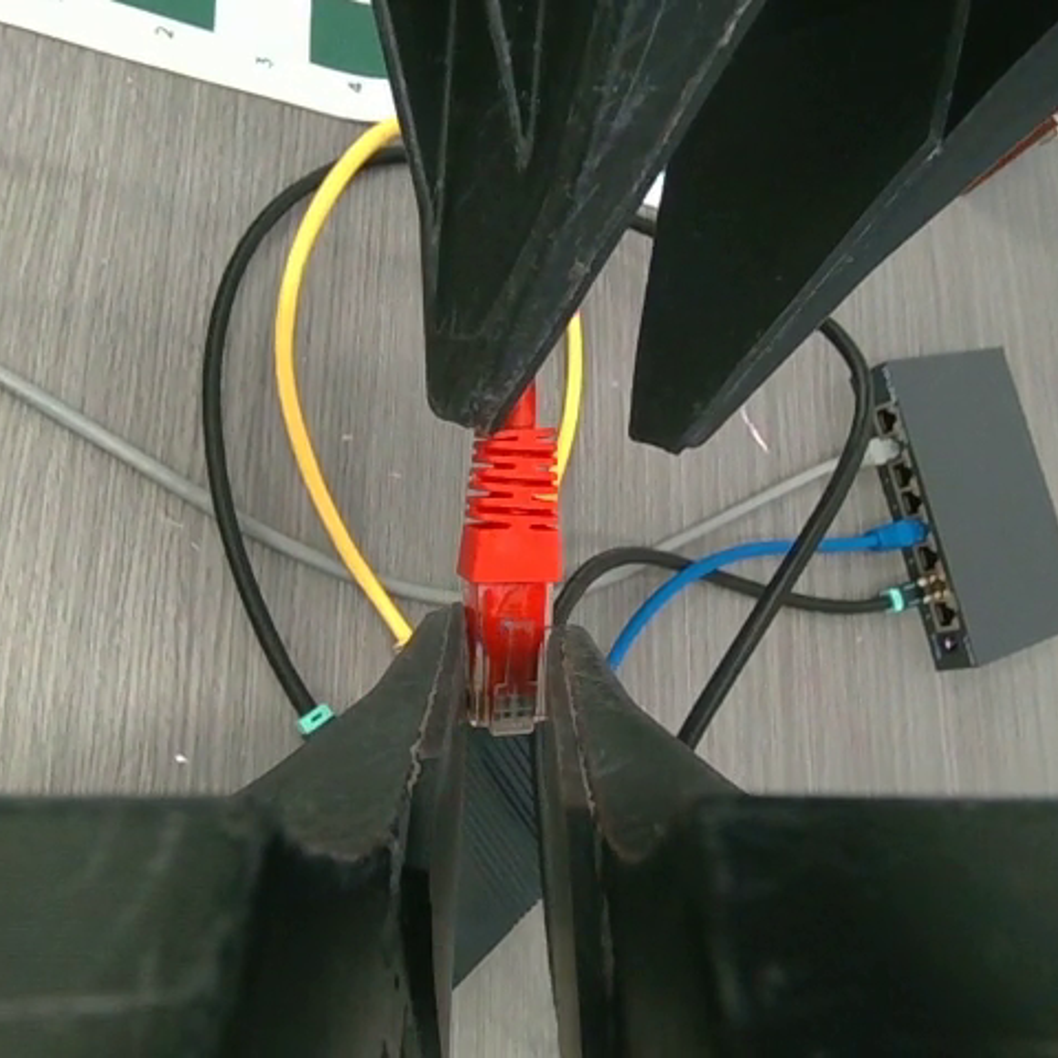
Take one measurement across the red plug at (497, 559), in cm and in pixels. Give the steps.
True span ≈ 1.4 cm
Opposite edges: (459, 559), (560, 559)
Span in the image = 560 - 459 = 101 px
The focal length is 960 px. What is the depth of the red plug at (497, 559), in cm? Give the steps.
Depth = focal length * true span / span in the image = 960 * 1.4 / 101 = 13.3 cm
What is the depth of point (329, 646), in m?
0.337
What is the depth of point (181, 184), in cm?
34.7
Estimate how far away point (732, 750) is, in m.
0.411
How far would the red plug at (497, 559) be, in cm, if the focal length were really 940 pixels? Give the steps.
Depth = focal length * true span / span in the image = 940 * 1.4 / 101 = 13.0 cm
